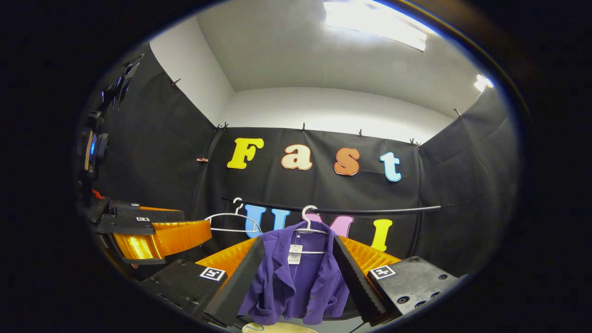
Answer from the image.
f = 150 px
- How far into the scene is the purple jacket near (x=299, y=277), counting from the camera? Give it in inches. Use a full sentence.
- The distance from the camera to the purple jacket near (x=299, y=277) is 15.4 in.
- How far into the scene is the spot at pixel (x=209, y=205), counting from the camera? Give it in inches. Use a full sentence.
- The distance from the camera to the spot at pixel (x=209, y=205) is 38.5 in.
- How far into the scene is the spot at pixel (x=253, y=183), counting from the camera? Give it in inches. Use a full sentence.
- The distance from the camera to the spot at pixel (x=253, y=183) is 40.6 in.
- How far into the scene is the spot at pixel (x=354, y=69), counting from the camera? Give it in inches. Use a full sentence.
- The distance from the camera to the spot at pixel (x=354, y=69) is 60.3 in.
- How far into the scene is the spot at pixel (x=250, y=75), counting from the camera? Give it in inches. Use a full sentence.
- The distance from the camera to the spot at pixel (x=250, y=75) is 71.4 in.
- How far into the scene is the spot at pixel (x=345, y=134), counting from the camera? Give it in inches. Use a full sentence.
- The distance from the camera to the spot at pixel (x=345, y=134) is 47.2 in.
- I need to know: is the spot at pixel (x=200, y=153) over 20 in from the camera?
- Yes.
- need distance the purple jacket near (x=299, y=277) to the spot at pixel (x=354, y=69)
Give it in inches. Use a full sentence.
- Measured in 3D, the distance from the purple jacket near (x=299, y=277) to the spot at pixel (x=354, y=69) is 97.8 in.
